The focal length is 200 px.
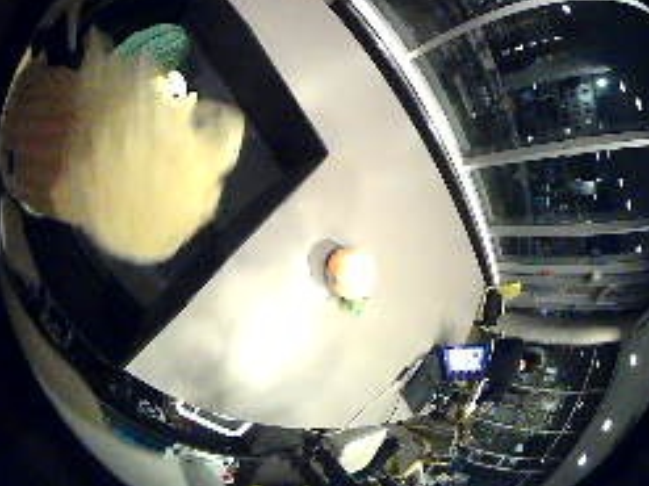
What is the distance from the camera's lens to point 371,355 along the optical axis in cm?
53.4

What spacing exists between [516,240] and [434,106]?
2.682 m

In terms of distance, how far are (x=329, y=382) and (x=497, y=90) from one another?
220.5cm

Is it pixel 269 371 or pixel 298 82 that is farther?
pixel 269 371

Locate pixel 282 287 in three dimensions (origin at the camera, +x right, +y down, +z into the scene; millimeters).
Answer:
(-80, 86, 377)

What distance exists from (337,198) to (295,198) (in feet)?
0.323

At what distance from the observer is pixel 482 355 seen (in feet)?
2.085

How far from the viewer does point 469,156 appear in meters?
1.636

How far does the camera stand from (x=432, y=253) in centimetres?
65.9

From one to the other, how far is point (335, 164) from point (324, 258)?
0.205 metres

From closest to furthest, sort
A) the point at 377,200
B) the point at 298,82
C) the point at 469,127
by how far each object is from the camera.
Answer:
the point at 298,82, the point at 377,200, the point at 469,127

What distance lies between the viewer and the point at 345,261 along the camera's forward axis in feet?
1.203

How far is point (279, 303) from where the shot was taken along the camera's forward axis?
37.6 centimetres

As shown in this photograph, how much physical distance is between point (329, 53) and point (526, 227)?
305.5cm

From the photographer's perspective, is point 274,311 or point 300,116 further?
point 274,311

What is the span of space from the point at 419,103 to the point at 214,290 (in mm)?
1691

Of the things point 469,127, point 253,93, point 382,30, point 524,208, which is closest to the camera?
point 253,93

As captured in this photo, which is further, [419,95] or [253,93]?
[419,95]

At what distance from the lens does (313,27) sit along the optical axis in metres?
0.314

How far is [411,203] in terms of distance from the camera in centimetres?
56.6

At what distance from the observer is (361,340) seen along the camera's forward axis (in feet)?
1.649

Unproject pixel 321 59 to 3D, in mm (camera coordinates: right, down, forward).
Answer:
(-20, -434, 345)

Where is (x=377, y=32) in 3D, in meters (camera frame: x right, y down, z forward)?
(0.340, -1.497, 0.873)
